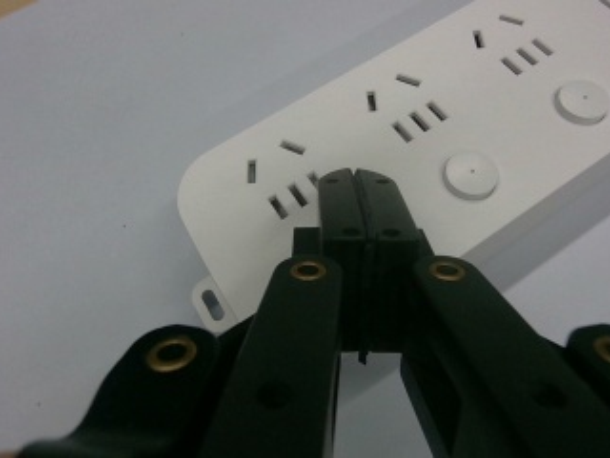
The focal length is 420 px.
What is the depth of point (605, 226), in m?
0.14
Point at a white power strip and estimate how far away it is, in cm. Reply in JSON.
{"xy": [517, 100], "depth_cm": 12.2}
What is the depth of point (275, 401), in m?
0.05
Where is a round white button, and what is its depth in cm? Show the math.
Position in the image: (582, 98)
Endpoints: (555, 103), (609, 103)
Size in the image = 609 - 555 = 54 px
Actual size: about 1.5 cm
Depth = focal length * actual size / size in the image = 420 * 1.5 / 54 = 11.7 cm
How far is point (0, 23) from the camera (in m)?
0.20
